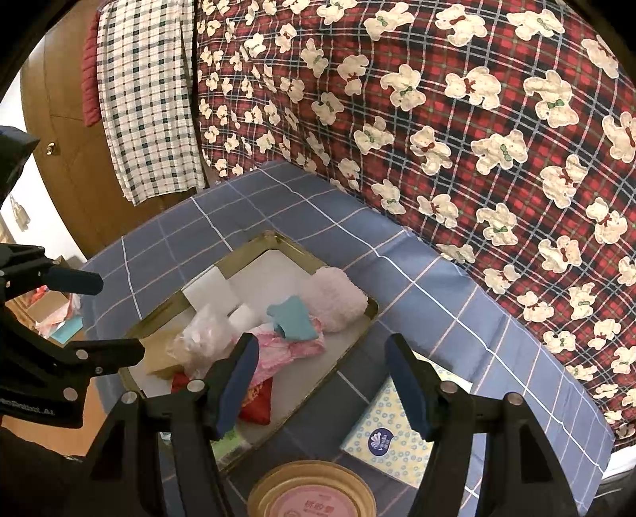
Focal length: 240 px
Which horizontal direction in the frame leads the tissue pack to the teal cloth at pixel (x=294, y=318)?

Left.

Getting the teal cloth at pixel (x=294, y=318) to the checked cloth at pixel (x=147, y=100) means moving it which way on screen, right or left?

Left.

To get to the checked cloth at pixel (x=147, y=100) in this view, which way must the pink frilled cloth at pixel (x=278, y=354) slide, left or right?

Left.

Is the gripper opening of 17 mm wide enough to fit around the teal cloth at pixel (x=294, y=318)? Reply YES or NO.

NO.

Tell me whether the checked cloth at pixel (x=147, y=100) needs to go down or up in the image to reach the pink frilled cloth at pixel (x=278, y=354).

Down.

